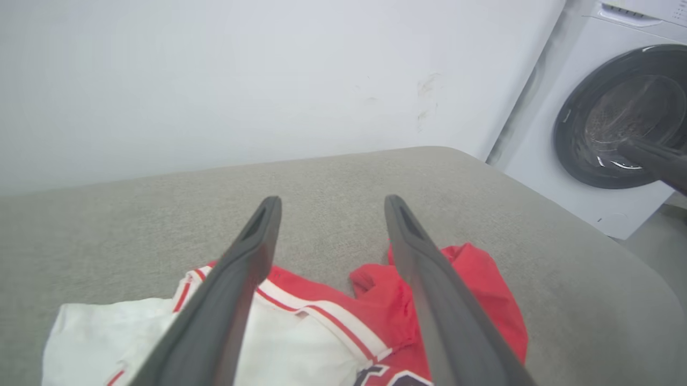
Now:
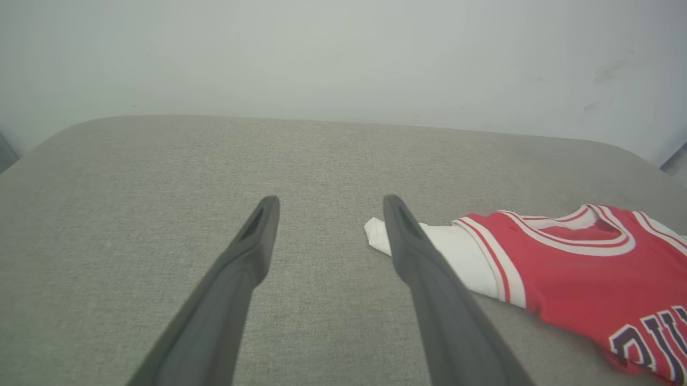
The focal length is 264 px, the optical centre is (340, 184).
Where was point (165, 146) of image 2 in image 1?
out of view
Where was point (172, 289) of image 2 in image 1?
out of view
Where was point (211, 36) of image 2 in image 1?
out of view
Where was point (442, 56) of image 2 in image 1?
[270, 86]
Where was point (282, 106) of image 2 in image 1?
[81, 164]
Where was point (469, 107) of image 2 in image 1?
[314, 132]
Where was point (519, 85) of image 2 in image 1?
[355, 106]
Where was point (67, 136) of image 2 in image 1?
out of view
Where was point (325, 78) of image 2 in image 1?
[132, 123]
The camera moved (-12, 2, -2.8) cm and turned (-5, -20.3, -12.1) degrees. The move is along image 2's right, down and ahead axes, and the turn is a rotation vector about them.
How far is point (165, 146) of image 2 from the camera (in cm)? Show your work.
In image 1: out of view, so can't triangulate
Depth ≈ 33.9 cm
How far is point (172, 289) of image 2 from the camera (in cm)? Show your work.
In image 1: out of view, so can't triangulate
Depth ≈ 19.8 cm
